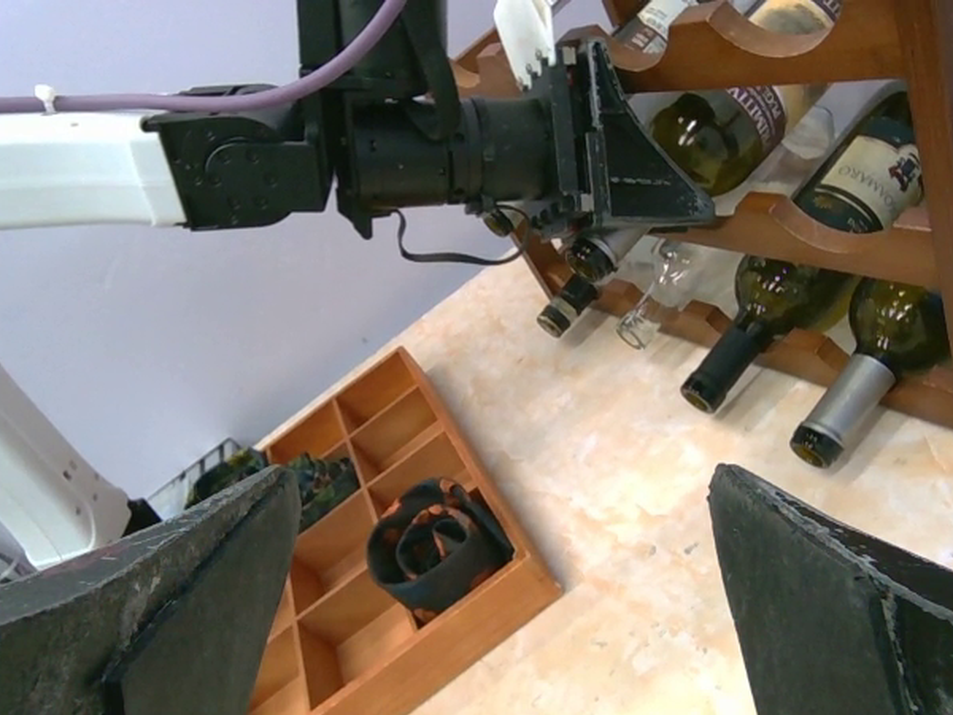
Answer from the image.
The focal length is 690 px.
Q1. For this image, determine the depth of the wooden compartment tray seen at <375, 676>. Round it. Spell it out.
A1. forty-three centimetres

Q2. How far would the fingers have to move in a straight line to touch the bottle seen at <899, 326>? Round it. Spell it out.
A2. thirty-five centimetres

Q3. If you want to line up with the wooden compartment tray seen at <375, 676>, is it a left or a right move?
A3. left

